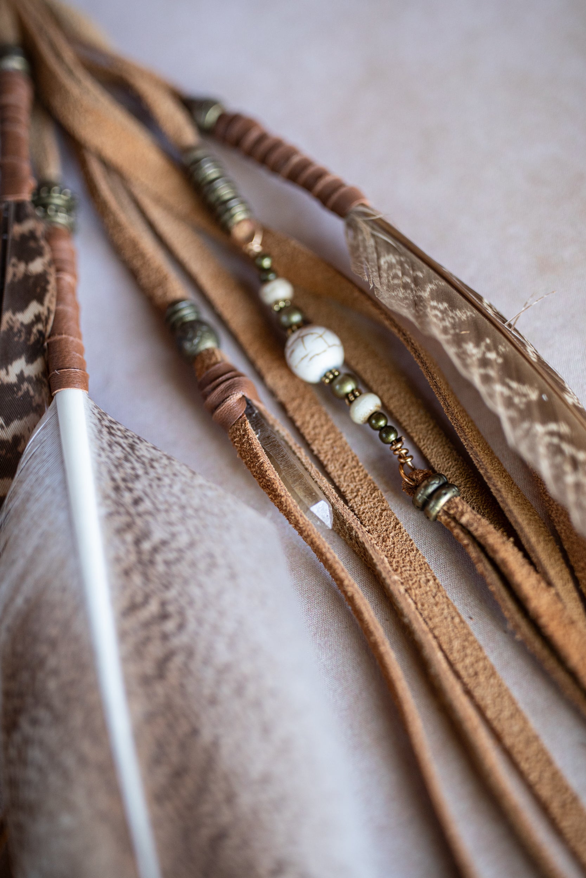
Not the length, the width: how wide is the ribbed metal spacer bead at (216, 188), in centimetres? Roughly 0.6 centimeters.
How long do you think the brown leather cord wrap at (66, 319) is, in centimetres? Roughly 2.7 centimeters.
Give an estimate of the distance between the large white magnesite bead at (313, 353) and the brown leather cord wrap at (66, 319). [centimetres] Roughly 4.3 centimeters.
